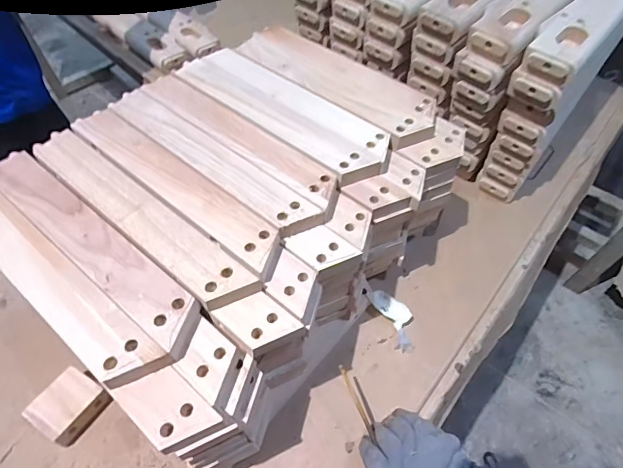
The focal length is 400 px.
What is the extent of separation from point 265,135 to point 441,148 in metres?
0.204

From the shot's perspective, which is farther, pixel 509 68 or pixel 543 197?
pixel 543 197

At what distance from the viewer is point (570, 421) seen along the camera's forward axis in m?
1.158

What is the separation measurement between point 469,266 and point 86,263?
473 millimetres

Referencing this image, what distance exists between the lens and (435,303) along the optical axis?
533 mm

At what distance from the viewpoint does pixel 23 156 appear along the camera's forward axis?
17.15 inches

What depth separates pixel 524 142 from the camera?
21.12 inches

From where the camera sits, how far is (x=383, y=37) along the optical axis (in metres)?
0.565

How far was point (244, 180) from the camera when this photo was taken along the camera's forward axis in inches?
16.10

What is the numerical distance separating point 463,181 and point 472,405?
85.2 cm

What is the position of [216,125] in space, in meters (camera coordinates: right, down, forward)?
(-0.106, -0.122, 0.458)

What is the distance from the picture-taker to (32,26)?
6.945ft

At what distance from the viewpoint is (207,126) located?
45.7cm

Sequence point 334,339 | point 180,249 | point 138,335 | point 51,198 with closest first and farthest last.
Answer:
1. point 138,335
2. point 180,249
3. point 51,198
4. point 334,339

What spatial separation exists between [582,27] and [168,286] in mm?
577

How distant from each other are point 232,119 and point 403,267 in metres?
0.305

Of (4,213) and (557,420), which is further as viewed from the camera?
(557,420)

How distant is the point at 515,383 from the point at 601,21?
1074 mm

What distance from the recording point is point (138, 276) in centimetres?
35.0

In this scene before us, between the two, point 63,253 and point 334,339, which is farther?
point 334,339

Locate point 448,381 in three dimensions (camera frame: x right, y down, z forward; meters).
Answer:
(0.170, 0.182, 0.485)

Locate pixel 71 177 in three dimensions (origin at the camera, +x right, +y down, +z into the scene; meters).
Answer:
(-0.239, -0.056, 0.415)

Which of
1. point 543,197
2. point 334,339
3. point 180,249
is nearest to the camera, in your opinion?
point 180,249
